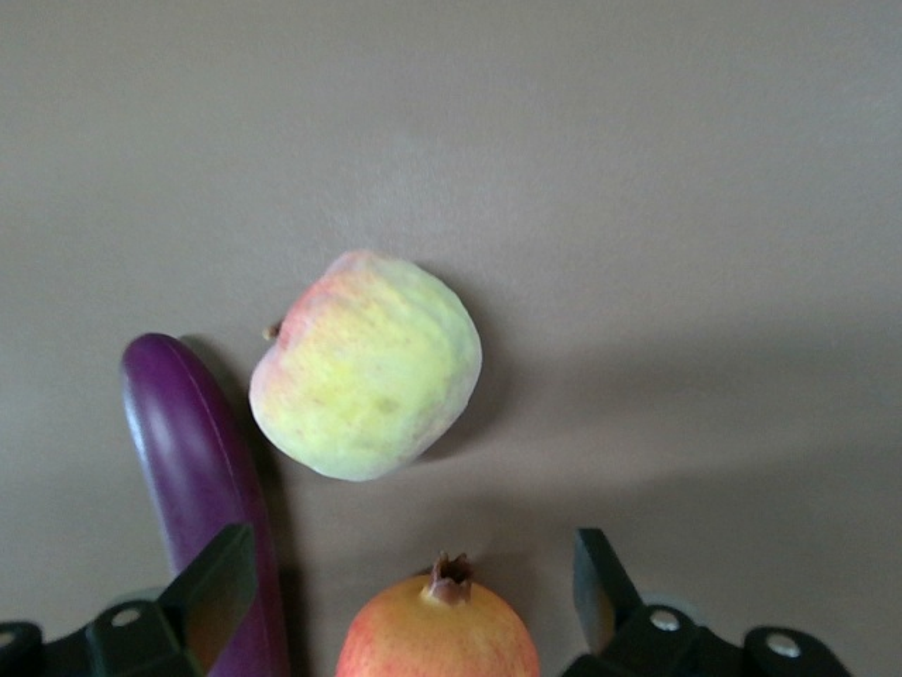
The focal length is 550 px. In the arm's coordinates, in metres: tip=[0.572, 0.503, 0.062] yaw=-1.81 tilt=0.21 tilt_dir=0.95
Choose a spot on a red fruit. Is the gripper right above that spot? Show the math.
Red fruit: pixel (440, 635)
Where the gripper would land: (458, 476)
Offset right in the picture ≈ 0.003 m
Offset up in the picture ≈ -0.038 m
Picture right, in the arm's axes = (cos(yaw), sin(yaw)) = (cos(-1.81), sin(-1.81)) = (-0.237, -0.972)
Picture up, in the arm's axes = (-sin(yaw), cos(yaw)) = (0.972, -0.237)
Move = offset right * picture right + offset up * picture up = 0.003 * (-0.237, -0.972) + (-0.038) * (0.972, -0.237) = (-0.038, 0.006) m
New position = tip + move = (0.572, 0.503) + (-0.038, 0.006) = (0.534, 0.509) m
Length of the move = sqrt((-0.038)^2 + 0.006^2) = 0.038 m
Lined up (within 0.02 m)? 0.038 >= 0.02, so no
